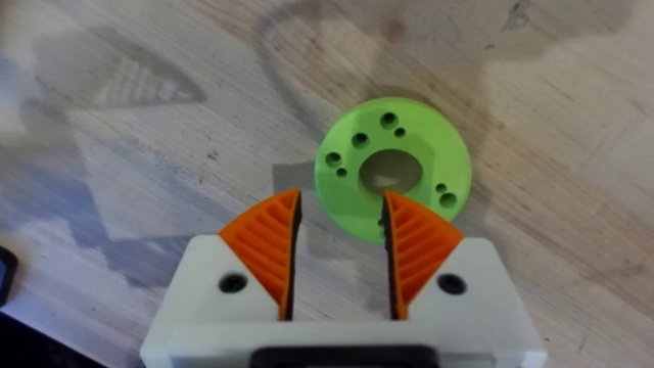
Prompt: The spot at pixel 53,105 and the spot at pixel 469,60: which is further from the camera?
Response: spot at pixel 53,105

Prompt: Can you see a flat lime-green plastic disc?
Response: Yep.

